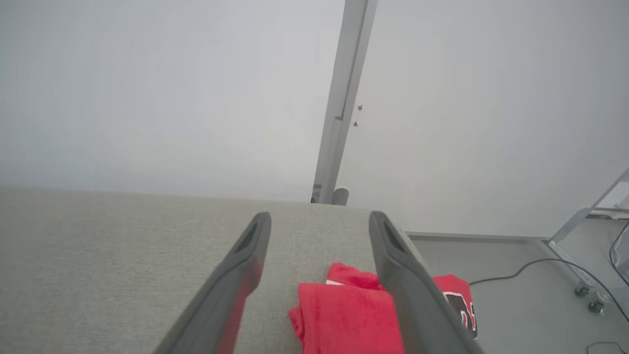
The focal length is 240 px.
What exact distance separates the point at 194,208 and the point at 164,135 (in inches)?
8.30

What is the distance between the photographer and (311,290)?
9.46 inches

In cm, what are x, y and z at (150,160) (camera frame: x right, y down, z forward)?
(-34.5, -3.1, 50.5)

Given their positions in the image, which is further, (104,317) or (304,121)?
(304,121)

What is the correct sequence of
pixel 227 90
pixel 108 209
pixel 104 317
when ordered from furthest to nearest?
1. pixel 227 90
2. pixel 108 209
3. pixel 104 317

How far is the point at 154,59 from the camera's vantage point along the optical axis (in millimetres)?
417

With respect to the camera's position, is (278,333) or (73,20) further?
(73,20)

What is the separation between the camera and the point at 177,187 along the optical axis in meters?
0.551

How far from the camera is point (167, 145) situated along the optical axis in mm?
499

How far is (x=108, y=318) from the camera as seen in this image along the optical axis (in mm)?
223

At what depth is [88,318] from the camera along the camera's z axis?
0.717ft

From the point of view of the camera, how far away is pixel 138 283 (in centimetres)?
25.6

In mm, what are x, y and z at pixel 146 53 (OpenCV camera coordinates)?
(-290, -210, 409)

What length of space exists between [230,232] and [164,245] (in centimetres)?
8.1

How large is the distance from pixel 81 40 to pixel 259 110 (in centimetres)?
31.0

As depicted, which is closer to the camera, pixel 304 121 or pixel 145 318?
pixel 145 318

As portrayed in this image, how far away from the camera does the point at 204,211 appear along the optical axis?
0.368 meters

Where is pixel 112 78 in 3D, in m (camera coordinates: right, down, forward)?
(-0.356, -0.171, 0.417)

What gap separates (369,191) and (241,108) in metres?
0.460

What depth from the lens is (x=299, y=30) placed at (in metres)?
0.442

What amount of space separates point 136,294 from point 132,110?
357 millimetres

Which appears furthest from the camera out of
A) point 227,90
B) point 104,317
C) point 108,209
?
point 227,90

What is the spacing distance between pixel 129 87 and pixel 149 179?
195mm
